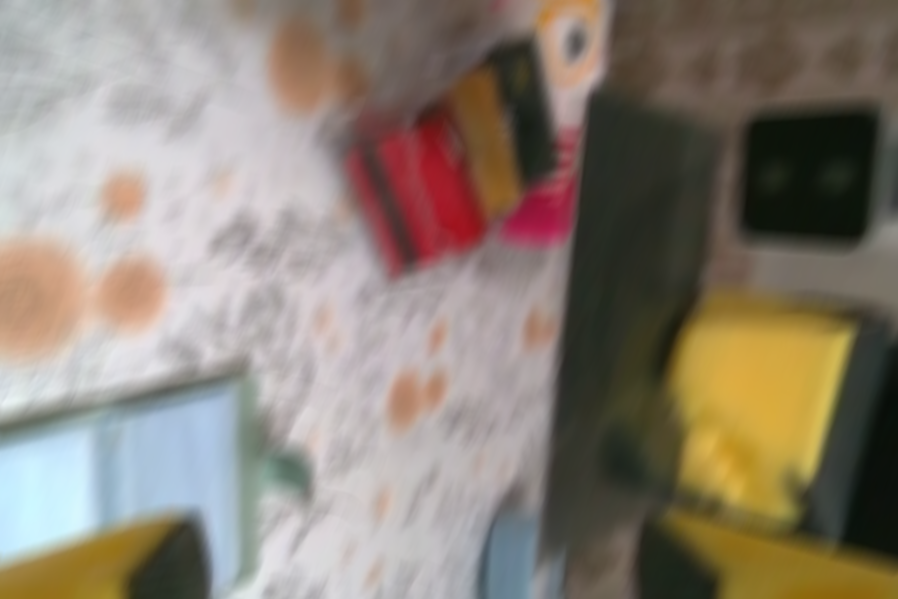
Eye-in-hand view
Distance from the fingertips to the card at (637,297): 6.6cm.
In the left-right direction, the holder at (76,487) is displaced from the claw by 12.4cm left.
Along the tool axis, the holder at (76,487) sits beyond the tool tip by 12.1cm.
